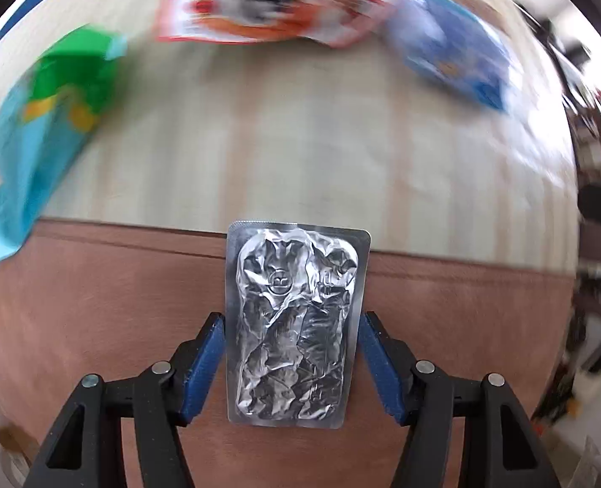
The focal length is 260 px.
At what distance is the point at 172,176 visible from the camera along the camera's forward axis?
121mm

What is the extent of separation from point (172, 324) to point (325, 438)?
11.7cm

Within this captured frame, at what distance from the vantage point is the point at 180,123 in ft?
0.392

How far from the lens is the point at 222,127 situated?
12.0 centimetres

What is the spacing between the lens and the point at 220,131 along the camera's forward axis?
120mm

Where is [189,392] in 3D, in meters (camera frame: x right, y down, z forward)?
(-0.034, 0.046, 0.065)

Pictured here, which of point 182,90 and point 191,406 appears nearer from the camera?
point 191,406

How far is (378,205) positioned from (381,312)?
5.3 cm

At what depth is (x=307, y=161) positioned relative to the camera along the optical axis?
123 mm

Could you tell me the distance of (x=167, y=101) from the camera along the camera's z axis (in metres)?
0.118

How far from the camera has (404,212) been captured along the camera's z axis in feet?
0.407

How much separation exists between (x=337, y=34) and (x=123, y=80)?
0.140m

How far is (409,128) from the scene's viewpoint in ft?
0.403

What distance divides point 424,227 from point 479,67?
0.113 meters

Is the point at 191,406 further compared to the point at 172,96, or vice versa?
the point at 172,96

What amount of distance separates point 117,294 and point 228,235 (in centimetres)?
8.0

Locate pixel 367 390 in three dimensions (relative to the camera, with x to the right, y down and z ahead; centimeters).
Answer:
(3.8, 8.2, 12.5)

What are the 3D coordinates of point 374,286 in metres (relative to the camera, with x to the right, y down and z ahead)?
(0.036, 0.020, 0.122)

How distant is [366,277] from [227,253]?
0.221 feet

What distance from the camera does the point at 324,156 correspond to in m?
0.123
